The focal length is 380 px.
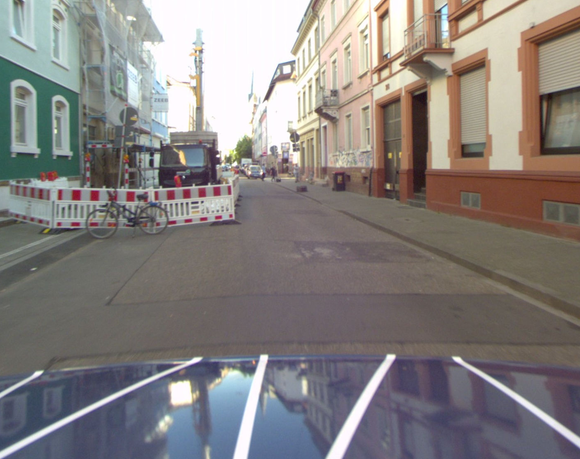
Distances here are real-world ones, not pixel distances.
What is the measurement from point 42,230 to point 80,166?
6.70 metres

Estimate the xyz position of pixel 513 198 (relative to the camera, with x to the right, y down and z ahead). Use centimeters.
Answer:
(461, -70, 814)

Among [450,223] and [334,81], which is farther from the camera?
[334,81]

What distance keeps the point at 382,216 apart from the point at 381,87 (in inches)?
241

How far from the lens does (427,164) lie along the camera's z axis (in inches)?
452

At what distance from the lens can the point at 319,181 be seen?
25.3 metres

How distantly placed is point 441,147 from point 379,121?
16.0 feet

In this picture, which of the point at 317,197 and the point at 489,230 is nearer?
the point at 489,230

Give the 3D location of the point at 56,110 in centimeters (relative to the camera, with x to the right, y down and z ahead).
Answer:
(-845, -425, 1247)

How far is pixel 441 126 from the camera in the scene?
10.6 metres

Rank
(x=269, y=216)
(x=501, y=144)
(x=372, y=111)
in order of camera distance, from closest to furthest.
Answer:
1. (x=501, y=144)
2. (x=269, y=216)
3. (x=372, y=111)

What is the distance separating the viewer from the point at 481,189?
359 inches

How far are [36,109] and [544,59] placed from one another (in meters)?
13.2

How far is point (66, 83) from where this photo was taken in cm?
1246

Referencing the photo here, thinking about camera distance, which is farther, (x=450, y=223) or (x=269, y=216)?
(x=269, y=216)

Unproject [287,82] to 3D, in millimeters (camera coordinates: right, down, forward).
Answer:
(-348, -19137, 46755)

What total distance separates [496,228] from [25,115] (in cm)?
1297

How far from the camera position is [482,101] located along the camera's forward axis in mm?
9096

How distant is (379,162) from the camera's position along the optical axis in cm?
1540

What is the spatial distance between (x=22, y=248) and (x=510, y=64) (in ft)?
35.3

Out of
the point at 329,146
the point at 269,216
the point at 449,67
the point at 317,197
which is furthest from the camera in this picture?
the point at 329,146

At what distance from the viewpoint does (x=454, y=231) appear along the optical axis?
28.9 ft

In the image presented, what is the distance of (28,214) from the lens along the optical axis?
10.5m
